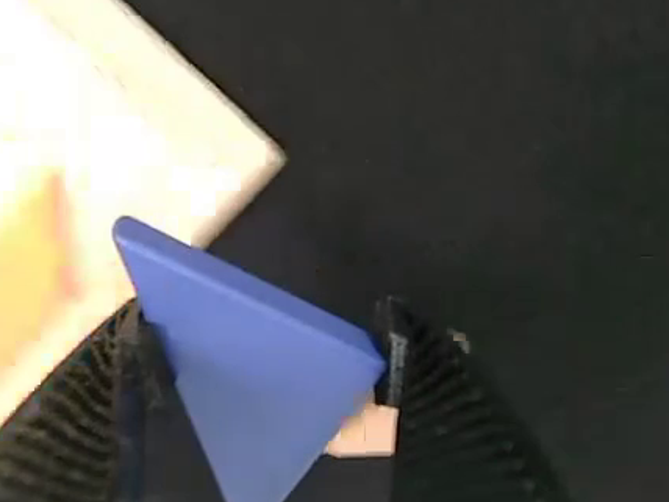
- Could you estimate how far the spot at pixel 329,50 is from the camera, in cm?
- around 16.1 centimetres
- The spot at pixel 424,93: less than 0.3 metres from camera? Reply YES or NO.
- YES
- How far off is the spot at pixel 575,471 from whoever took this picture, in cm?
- around 22.5 centimetres
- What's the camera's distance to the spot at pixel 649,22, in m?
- around 0.175 metres
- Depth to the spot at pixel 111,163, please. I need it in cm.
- around 16.0 centimetres
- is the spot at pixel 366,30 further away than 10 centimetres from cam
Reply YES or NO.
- YES
